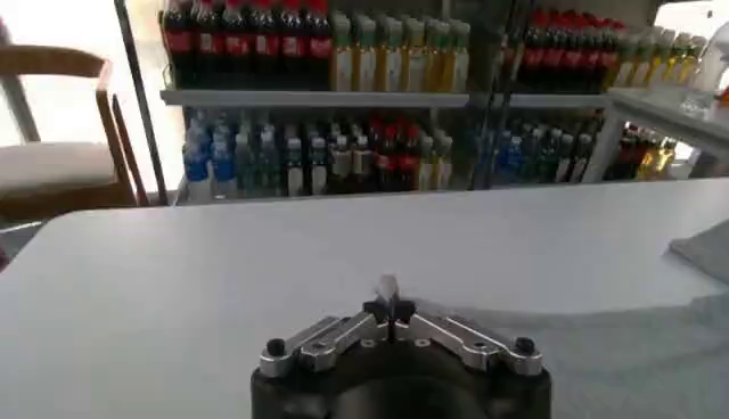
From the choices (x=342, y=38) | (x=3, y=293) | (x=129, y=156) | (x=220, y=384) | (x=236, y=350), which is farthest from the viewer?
(x=129, y=156)

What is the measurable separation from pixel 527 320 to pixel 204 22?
100.9 centimetres

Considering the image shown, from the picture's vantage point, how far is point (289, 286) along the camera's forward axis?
0.289 m

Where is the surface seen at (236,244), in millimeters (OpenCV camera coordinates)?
(-113, 26, 329)

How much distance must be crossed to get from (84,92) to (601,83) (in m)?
1.955

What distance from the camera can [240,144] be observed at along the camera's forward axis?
3.528ft

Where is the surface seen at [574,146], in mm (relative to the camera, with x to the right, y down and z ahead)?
(776, -252, 1387)

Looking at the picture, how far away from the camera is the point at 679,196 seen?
1.559 ft

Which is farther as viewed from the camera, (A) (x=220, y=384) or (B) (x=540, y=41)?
(B) (x=540, y=41)

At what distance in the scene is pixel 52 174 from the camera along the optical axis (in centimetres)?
102.8

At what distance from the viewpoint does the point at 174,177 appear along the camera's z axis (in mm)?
1467

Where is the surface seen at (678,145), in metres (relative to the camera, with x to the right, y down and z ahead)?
(1.261, -0.279, 1.503)

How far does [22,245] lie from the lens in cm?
148.5

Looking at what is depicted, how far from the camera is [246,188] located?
1.159m

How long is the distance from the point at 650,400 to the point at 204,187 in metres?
1.132

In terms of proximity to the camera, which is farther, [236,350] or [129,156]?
[129,156]

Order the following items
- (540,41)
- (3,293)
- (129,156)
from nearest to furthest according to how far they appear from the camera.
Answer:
(3,293) → (540,41) → (129,156)

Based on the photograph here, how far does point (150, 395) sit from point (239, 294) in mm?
86

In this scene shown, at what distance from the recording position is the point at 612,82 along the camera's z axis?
130.0 cm

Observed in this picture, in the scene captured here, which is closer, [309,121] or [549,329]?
[549,329]

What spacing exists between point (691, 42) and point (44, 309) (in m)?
1.847

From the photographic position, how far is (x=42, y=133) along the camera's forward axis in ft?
4.918

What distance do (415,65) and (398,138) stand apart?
0.749ft
